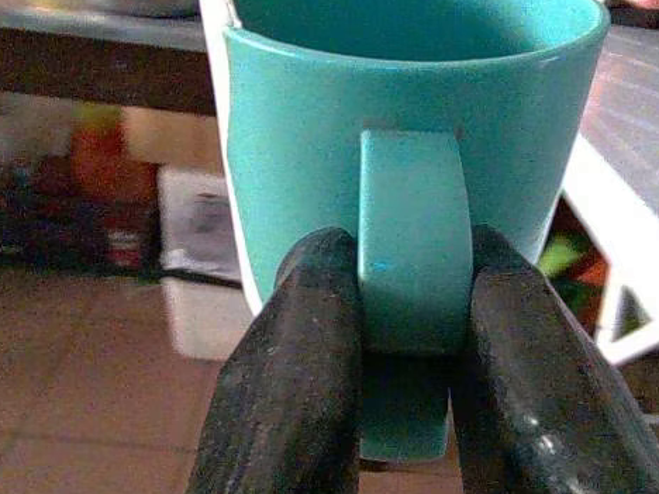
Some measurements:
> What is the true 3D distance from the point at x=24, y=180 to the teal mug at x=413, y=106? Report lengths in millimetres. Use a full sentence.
The vector from the point at x=24, y=180 to the teal mug at x=413, y=106 has a length of 1293 millimetres.
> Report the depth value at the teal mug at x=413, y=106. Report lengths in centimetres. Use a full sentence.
The teal mug at x=413, y=106 appears at a camera distance of 8.6 centimetres.
